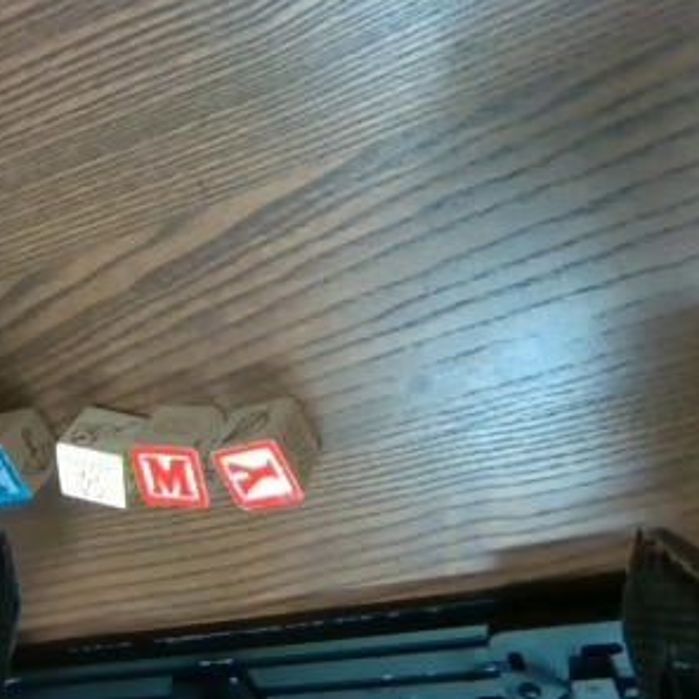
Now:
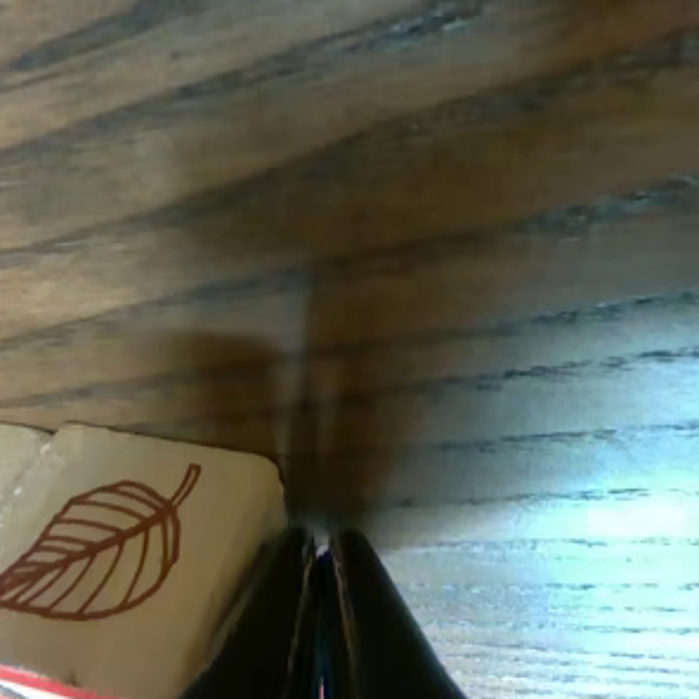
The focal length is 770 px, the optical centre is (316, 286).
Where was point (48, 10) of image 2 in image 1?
[205, 283]
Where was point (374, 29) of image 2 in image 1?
[271, 282]
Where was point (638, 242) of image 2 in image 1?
[332, 318]
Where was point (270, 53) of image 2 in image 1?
[252, 288]
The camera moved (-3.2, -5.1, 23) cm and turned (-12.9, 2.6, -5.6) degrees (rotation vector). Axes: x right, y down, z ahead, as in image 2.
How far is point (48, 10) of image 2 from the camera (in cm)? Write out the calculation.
Match in image 1: (205, 283)
Lens distortion: small
With the camera's turn undone = (205, 283) rotated by (12.9, -2.6, 5.6) degrees = (175, 93)
Parallax in x = 175 - 48 = 127 px
Pixels from centre = 175 - 316 = -141 px
Depth = (focal length · move right - pixels from centre · move ahead) / parallax = (770 · (-3.2) - (-141) · 23) / 127 = (-2464 - (-3243)) / 127 = 779 / 127 = 6.1 cm
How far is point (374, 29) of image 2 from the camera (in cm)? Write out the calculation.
Match in image 1: (271, 282)
Lens distortion: small
With the camera's turn undone = (271, 282) rotated by (12.9, -2.6, 5.6) degrees = (243, 99)
Parallax in x = 243 - 374 = -131 px
Pixels from centre = 243 - 316 = -73 px
Depth = (focal length · move right - pixels from centre · move ahead) / parallax = (770 · (-3.2) - (-73) · 23) / (-131) = (-2464 - (-1679)) / (-131) = -785 / (-131) = 6.0 cm
